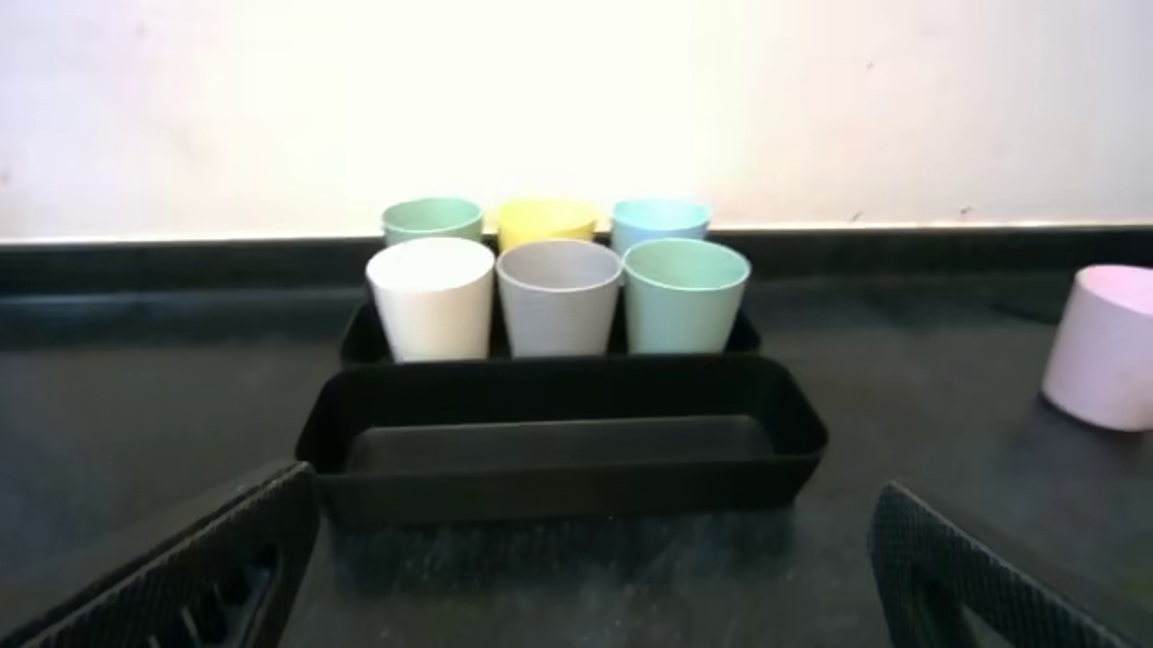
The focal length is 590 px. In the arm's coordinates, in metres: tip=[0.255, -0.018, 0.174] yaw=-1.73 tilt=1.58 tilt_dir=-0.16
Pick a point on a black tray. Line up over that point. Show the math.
Black tray: at (559, 441)
Where the gripper would land: below the image
Error right in the image ≈ -0.015 m
Error up in the image ≈ 0.204 m
Image right, in the arm's axes = (cos(yaw), sin(yaw)) = (cos(-1.73), sin(-1.73)) = (-0.159, -0.987)
Image up, in the arm's axes = (-sin(yaw), cos(yaw)) = (0.987, -0.159)
Move = error right · image right + error up · image up = -0.015 · (-0.159, -0.987) + 0.204 · (0.987, -0.159) = (0.204, -0.018) m
Goal = tip + move = (0.255, -0.018) + (0.204, -0.018) = (0.459, -0.036) m
Length of the move = √(0.204² + (-0.018)²) = 0.205 m
Already lined up (within 0.02 m)? 0.205 ≥ 0.02, so no
